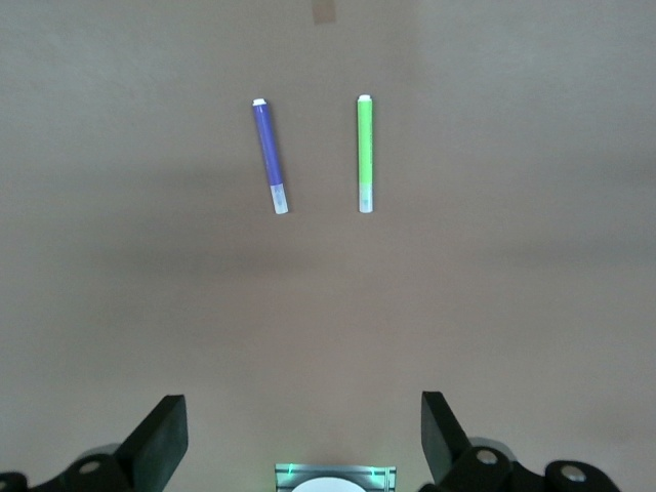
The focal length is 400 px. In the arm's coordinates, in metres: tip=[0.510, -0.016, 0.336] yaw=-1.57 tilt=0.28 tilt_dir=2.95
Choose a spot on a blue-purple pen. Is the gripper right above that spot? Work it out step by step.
Blue-purple pen: at (260, 110)
Where the gripper would land: (337, 201)
Offset right in the picture ≈ -0.085 m
Offset up in the picture ≈ 0.107 m
Picture right, in the arm's axes = (cos(yaw), sin(yaw)) = (cos(-1.57), sin(-1.57)) = (0.001, -1.000)
Picture up, in the arm's axes = (-sin(yaw), cos(yaw)) = (1.000, 0.001)
Move = offset right × picture right + offset up × picture up = -0.085 × (0.001, -1.000) + 0.107 × (1.000, 0.001) = (0.107, 0.085) m
Target = tip + move = (0.510, -0.016) + (0.107, 0.085) = (0.617, 0.069) m
Length of the move = √(0.107² + 0.085²) = 0.137 m
Lined up (within 0.02 m)? 0.137 ≥ 0.02, so no
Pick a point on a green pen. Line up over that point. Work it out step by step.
Green pen: at (365, 105)
Where the gripper would land: (337, 201)
Offset right in the picture ≈ 0.032 m
Offset up in the picture ≈ 0.110 m
Picture right, in the arm's axes = (cos(yaw), sin(yaw)) = (cos(-1.57), sin(-1.57)) = (0.001, -1.000)
Picture up, in the arm's axes = (-sin(yaw), cos(yaw)) = (1.000, 0.001)
Move = offset right × picture right + offset up × picture up = 0.032 × (0.001, -1.000) + 0.110 × (1.000, 0.001) = (0.110, -0.032) m
Target = tip + move = (0.510, -0.016) + (0.110, -0.032) = (0.620, -0.048) m
Length of the move = √(0.110² + (-0.032)²) = 0.115 m
Lined up before the move (within 0.02 m)? 0.115 ≥ 0.02, so no
